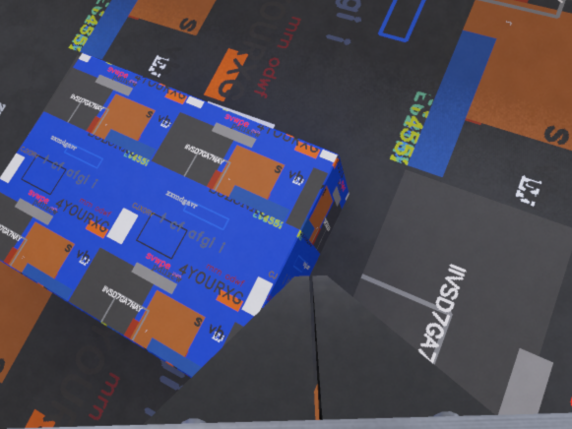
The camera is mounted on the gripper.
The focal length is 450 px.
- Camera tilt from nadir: 19 degrees
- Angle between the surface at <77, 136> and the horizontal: 0 degrees
